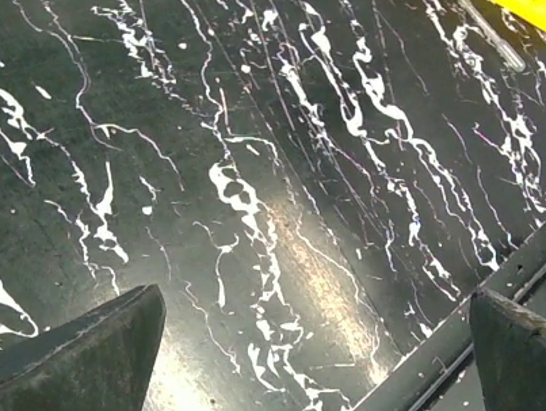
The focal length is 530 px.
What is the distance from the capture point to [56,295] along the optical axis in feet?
1.030

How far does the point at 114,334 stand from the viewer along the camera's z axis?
0.386 feet

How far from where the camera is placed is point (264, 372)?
35.3cm

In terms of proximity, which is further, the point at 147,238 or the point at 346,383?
the point at 346,383

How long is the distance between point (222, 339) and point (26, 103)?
0.622 feet

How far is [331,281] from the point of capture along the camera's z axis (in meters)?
0.393

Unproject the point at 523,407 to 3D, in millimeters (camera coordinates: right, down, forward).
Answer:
(52, 42, 103)

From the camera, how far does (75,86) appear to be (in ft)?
1.150

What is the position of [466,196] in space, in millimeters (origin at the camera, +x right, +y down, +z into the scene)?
(179, -9, 476)

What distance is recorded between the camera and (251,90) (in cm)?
40.5

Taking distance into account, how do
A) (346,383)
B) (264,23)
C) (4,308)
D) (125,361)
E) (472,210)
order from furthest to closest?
1. (472,210)
2. (264,23)
3. (346,383)
4. (4,308)
5. (125,361)

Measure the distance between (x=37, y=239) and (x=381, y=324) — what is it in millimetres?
247

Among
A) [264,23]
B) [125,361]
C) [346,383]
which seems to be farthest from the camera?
[264,23]

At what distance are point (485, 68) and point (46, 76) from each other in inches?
16.16

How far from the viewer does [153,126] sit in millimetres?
365

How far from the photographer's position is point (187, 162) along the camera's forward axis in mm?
369

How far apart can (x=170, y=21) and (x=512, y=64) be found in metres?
0.368

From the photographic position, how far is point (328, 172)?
41.7 centimetres

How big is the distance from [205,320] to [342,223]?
0.433ft

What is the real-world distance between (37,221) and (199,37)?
0.176 m

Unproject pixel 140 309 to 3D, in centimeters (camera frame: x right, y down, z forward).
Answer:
(-3.3, 2.6, 13.4)

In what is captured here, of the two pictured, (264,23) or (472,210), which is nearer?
(264,23)

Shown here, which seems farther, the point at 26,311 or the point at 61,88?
the point at 61,88
